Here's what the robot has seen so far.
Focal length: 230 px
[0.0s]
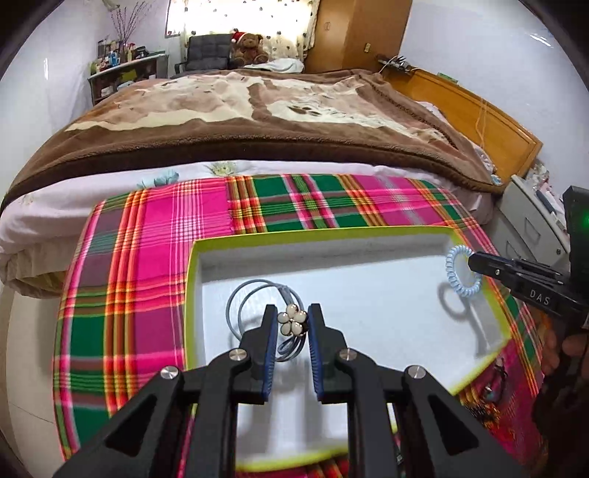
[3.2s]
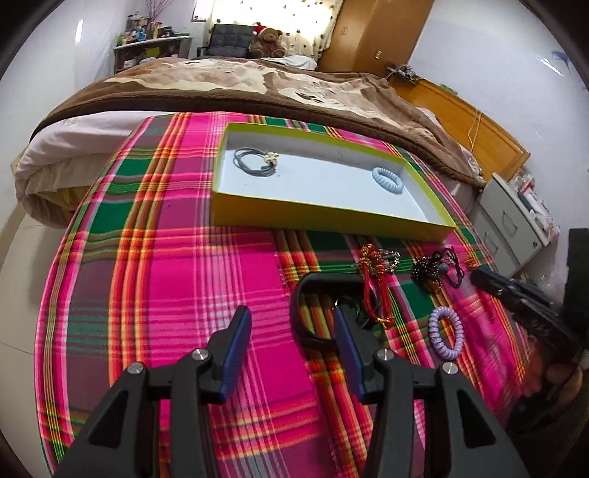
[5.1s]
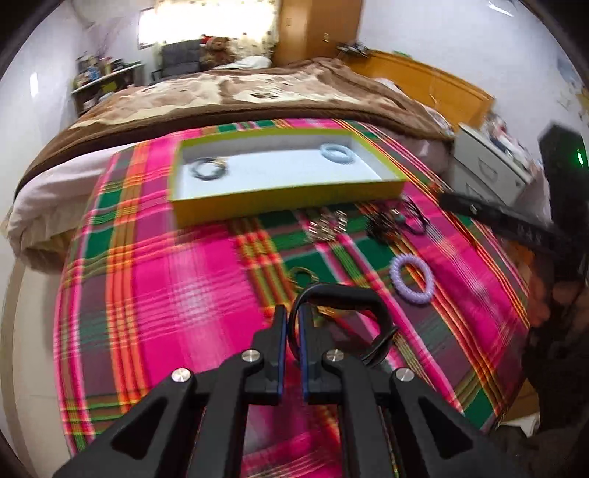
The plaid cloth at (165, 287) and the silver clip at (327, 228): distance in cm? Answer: ~16 centimetres
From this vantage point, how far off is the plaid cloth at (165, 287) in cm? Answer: It's roughly 16 centimetres from the lens.
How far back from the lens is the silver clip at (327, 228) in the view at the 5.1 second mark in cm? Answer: 22 centimetres.
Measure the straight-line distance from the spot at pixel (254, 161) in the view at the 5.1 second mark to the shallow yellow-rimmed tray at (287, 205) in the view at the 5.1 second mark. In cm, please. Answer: ~11 centimetres
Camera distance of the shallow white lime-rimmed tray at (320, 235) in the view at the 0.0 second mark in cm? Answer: Depth: 18 centimetres.
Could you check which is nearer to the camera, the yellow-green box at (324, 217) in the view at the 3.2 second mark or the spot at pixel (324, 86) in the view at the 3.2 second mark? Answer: Pretty sure it's the yellow-green box at (324, 217) in the view at the 3.2 second mark.
